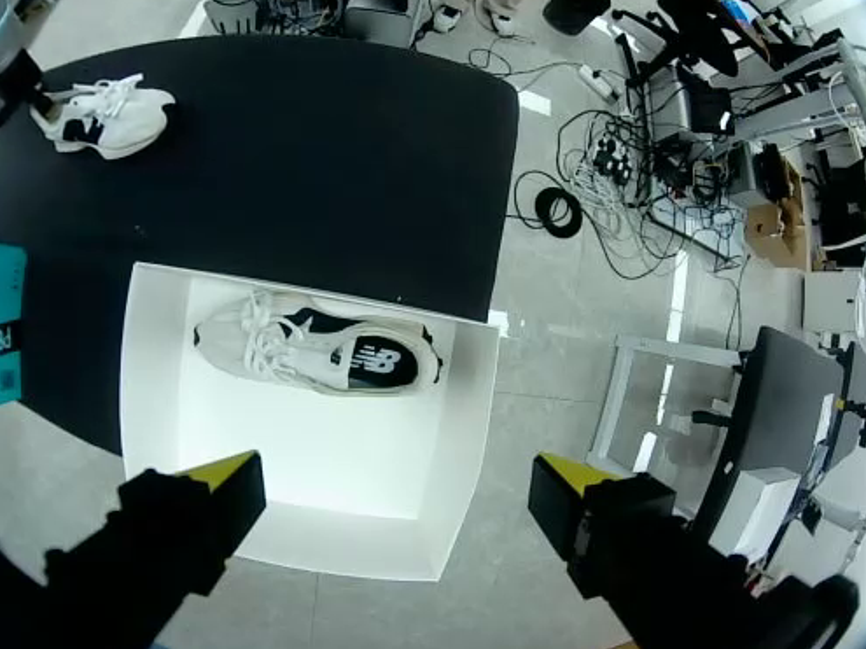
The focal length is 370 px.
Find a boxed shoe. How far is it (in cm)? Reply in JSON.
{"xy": [324, 348], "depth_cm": 37.0}
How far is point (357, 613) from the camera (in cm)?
132.8
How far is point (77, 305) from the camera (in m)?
0.430
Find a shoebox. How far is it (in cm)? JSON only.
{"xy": [350, 487], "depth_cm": 48.0}
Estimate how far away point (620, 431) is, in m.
1.353
